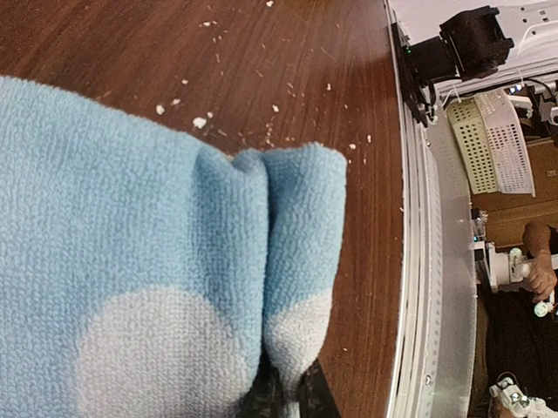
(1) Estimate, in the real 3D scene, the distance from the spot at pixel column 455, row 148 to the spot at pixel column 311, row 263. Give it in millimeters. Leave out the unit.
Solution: 684
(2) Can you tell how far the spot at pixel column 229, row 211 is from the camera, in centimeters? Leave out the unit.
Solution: 7.4
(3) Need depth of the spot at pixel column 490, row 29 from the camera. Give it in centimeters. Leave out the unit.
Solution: 24.6
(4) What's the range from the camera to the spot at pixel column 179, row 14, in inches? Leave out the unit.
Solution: 3.6
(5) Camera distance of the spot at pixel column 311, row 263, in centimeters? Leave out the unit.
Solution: 8.0
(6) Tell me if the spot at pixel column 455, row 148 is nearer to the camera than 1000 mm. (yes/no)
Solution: yes
